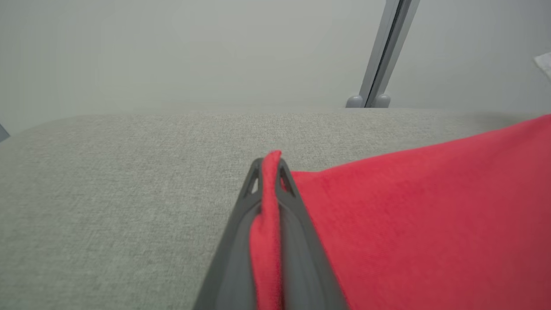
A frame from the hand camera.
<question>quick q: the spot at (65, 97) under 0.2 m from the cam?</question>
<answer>No.</answer>
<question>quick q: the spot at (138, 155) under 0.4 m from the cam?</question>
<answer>Yes.</answer>
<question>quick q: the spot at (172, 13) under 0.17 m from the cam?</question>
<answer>No.</answer>
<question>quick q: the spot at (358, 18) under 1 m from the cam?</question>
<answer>Yes.</answer>
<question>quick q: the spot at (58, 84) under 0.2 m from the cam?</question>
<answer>No.</answer>
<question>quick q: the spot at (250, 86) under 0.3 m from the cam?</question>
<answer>No.</answer>
